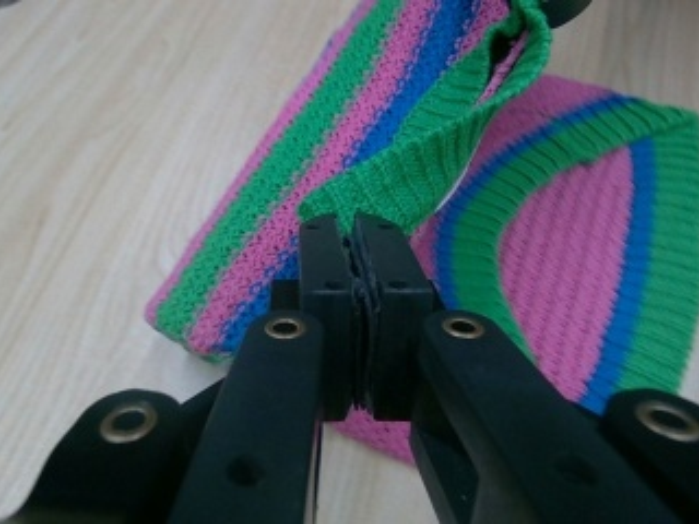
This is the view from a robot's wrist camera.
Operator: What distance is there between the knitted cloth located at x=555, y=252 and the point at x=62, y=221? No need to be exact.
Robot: around 21 cm
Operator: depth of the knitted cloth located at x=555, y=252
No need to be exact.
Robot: around 17 cm
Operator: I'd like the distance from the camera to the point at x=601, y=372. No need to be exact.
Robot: around 15 cm
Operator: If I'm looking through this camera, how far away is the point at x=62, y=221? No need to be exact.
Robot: around 21 cm
